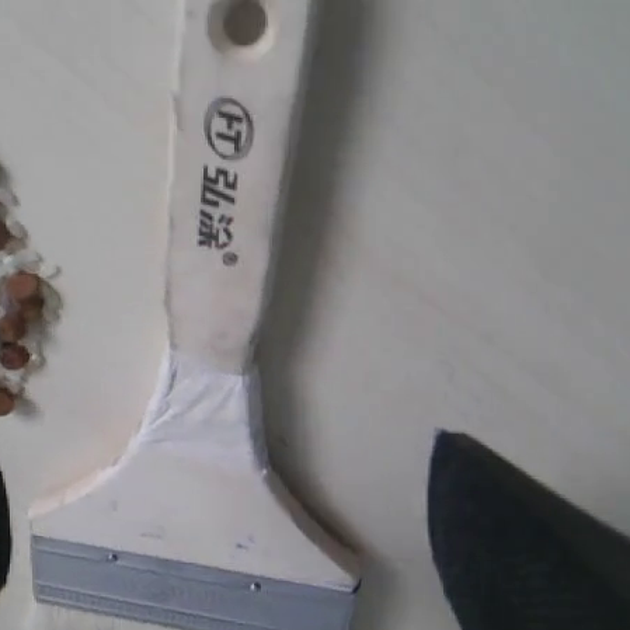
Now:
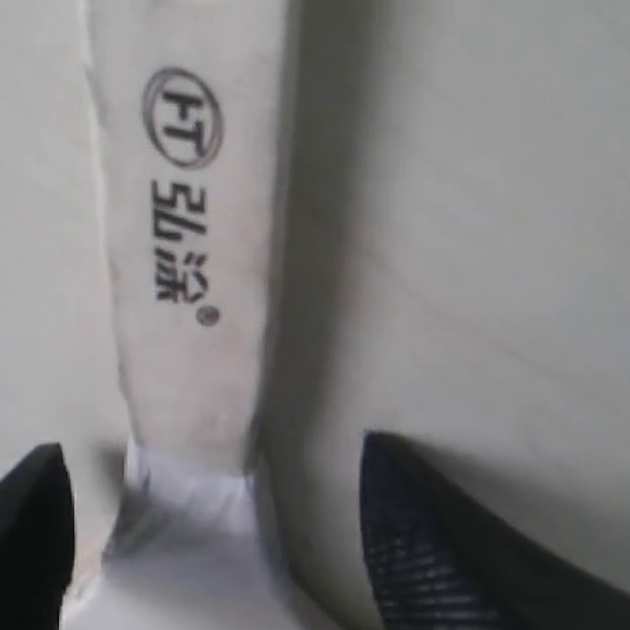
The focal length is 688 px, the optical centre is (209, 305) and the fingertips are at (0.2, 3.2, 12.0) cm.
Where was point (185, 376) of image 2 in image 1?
[210, 300]
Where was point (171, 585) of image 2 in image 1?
[182, 457]
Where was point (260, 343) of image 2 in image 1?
[263, 280]
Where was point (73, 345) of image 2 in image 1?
[133, 279]
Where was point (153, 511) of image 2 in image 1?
[176, 398]
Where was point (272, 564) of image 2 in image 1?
[256, 445]
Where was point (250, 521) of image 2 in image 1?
[243, 409]
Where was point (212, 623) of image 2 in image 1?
[208, 490]
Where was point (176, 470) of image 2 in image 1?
[195, 368]
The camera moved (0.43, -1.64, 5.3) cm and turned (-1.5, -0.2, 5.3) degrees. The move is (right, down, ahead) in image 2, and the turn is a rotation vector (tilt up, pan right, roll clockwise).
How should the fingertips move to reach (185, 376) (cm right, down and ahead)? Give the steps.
Match in image 1: (210, 300)
Lens distortion: small
Without the rotation = (210, 300) rotated by (1.5, 0.2, -5.3) degrees = (211, 282)
Disparity in y = 282 - 376 = -94 px
Pixels from centre = 282 - 305 = -23 px
Depth = (focal length * move down - pixels from centre * move ahead) / disparity = (688 * (-1.64) - (-23) * 5.3) / (-94) = (-1128.32 - (-121.9)) / (-94) = -1006.42 / (-94) = 10.7 cm
Right of the camera = (x - centre x) * depth / focal length = (185 - 209) * 10.7 / 688 = -0.4 cm
Down from the camera = (y - centre y) * depth / focal length = (376 - 305) * 10.7 / 688 = 1.1 cm
Offset = (right, down, depth) - fingertips = (-0.4, 1.1, 10.7) - (0.2, 3.2, 12.0) = (-0.6, -2.1, -1.3) cm
Is that point where the fingertips would close? no
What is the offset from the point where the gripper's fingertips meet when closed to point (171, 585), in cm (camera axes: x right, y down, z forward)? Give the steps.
Match in image 1: (182, 457)
Lens distortion: small
Without the rotation = (182, 457) rotated by (1.5, 0.2, -5.3) degrees = (198, 440)
Disparity in y = 440 - 585 = -145 px
Pixels from centre = 440 - 305 = 135 px
Depth = (focal length * move down - pixels from centre * move ahead) / disparity = (688 * (-1.64) - 135 * 5.3) / (-145) = (-1128.32 - 715.5) / (-145) = -1843.82 / (-145) = 12.7 cm
Right of the camera = (x - centre x) * depth / focal length = (171 - 209) * 12.7 / 688 = -0.7 cm
Down from the camera = (y - centre y) * depth / focal length = (585 - 305) * 12.7 / 688 = 5.2 cm
Offset = (right, down, depth) - fingertips = (-0.7, 5.2, 12.7) - (0.2, 3.2, 12.0) = (-0.9, 2.0, 0.7) cm
Is that point where the fingertips would close? no
